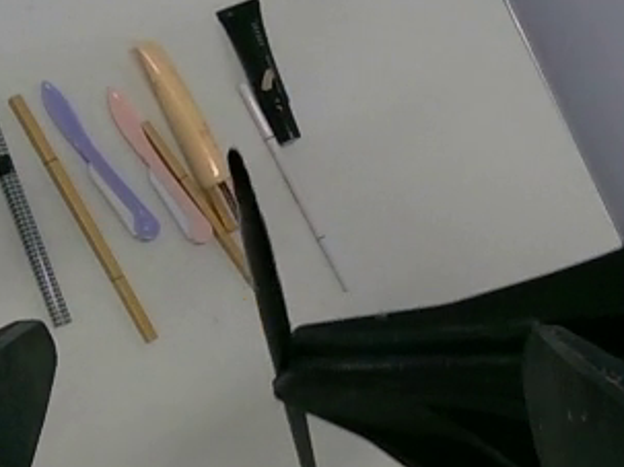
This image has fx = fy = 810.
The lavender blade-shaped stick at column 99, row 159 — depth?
Approximately 452 millimeters.
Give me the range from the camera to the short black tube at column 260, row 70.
Approximately 527 millimeters.
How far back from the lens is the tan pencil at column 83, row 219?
Approximately 439 millimeters.
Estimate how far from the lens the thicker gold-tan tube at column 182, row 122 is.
Approximately 483 millimeters.
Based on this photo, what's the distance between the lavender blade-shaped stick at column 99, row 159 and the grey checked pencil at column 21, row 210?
Approximately 55 millimeters.
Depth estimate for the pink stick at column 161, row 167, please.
Approximately 474 millimeters.
